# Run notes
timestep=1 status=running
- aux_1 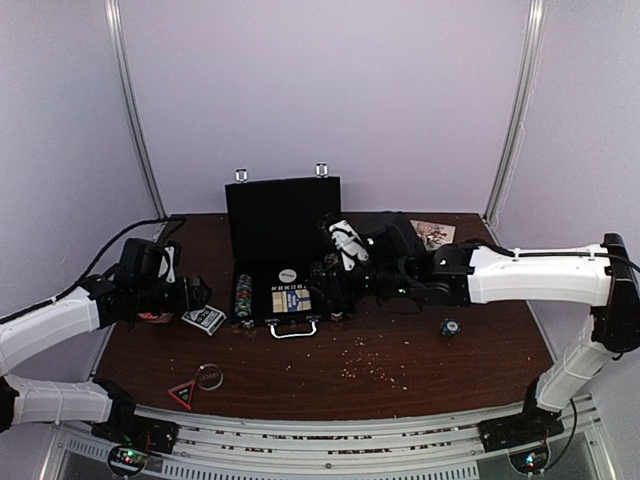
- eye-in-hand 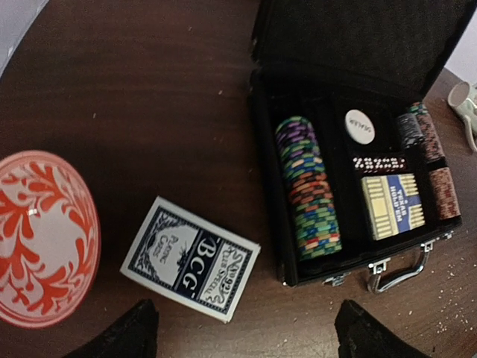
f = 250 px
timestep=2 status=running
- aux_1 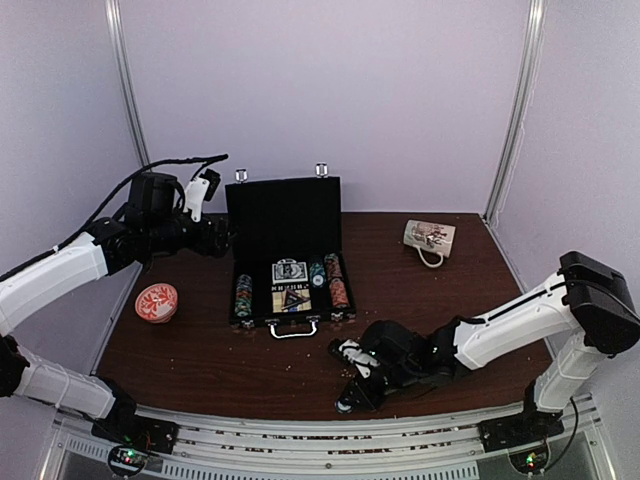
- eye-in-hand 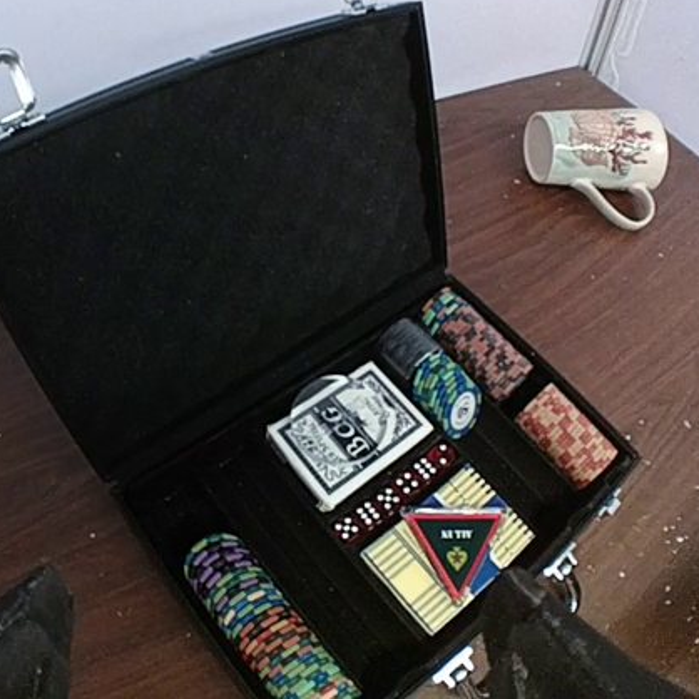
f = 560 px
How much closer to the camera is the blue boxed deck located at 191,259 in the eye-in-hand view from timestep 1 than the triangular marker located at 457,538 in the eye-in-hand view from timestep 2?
12.6 centimetres

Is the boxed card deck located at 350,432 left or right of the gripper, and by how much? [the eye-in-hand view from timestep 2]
4.6 centimetres to the right

